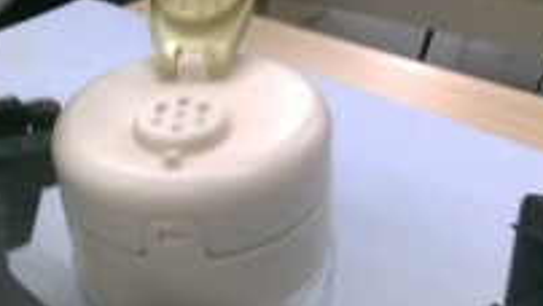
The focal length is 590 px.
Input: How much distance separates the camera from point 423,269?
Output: About 26.8cm.
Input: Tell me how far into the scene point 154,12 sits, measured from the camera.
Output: About 18.4cm.
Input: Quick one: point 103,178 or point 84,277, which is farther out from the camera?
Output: Point 84,277.
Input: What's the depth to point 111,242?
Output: About 14.3cm.
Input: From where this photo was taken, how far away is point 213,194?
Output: About 13.5cm.
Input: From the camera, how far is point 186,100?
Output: About 15.4cm.
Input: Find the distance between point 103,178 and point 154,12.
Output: About 6.9cm.
